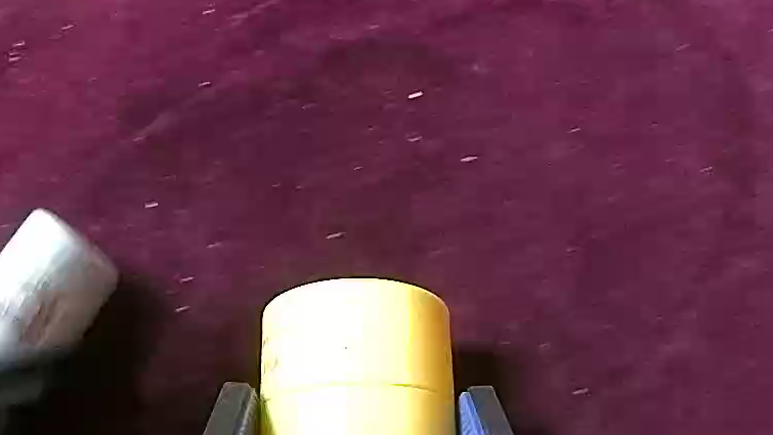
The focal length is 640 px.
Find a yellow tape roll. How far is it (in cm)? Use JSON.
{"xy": [353, 354], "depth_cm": 11.5}
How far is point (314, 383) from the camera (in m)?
0.11
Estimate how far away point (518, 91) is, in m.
0.19
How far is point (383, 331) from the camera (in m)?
0.12
